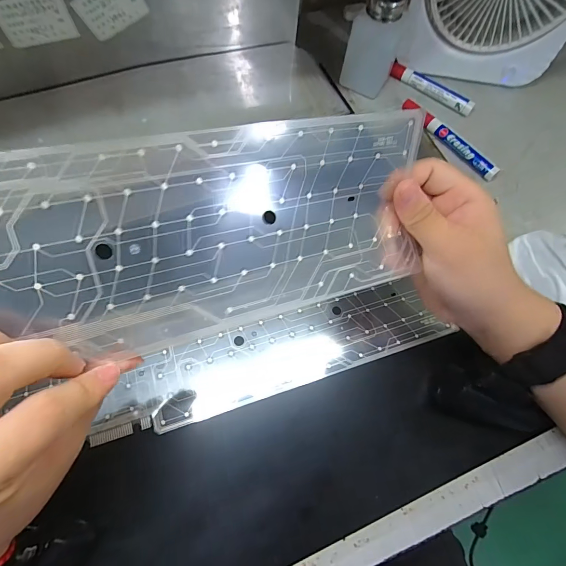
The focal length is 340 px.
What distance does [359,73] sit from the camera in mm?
422

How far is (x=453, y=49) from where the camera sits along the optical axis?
426 mm

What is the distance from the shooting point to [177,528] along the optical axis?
0.24 m

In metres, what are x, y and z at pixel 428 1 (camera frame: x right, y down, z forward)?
(0.166, -0.321, 0.390)

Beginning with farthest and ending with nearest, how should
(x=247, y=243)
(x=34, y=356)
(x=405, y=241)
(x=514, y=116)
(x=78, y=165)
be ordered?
(x=514, y=116) > (x=405, y=241) > (x=247, y=243) > (x=78, y=165) > (x=34, y=356)

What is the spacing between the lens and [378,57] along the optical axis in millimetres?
403

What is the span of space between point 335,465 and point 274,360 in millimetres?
94

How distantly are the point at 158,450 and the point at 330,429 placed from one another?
0.443 ft

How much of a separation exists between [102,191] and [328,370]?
0.22 metres

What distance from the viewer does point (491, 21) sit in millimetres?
394

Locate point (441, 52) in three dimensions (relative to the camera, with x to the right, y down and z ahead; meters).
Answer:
(0.199, -0.290, 0.430)

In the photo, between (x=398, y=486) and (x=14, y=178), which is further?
(x=398, y=486)

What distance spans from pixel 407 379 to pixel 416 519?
0.10m

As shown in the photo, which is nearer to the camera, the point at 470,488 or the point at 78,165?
the point at 78,165

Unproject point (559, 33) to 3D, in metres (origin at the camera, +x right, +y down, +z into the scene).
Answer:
(0.317, -0.286, 0.393)

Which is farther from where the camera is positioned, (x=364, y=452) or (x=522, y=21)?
(x=522, y=21)

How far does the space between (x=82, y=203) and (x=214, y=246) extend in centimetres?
6.9

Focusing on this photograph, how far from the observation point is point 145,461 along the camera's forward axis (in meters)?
0.26

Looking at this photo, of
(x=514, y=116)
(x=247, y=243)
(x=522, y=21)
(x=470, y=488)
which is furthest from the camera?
(x=514, y=116)

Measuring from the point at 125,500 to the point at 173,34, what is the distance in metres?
0.45

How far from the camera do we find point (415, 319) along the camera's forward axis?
1.044ft

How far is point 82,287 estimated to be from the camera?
0.18m

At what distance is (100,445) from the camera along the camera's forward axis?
260 millimetres
